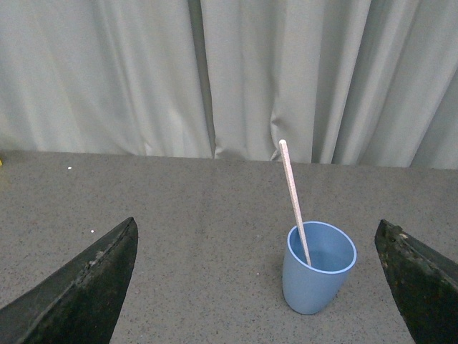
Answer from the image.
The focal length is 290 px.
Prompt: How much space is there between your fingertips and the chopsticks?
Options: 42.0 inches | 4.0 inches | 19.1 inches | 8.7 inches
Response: 8.7 inches

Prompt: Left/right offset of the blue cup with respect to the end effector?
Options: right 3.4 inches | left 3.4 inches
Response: right 3.4 inches

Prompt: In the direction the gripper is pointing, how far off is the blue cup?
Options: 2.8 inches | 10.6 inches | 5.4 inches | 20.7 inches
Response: 5.4 inches

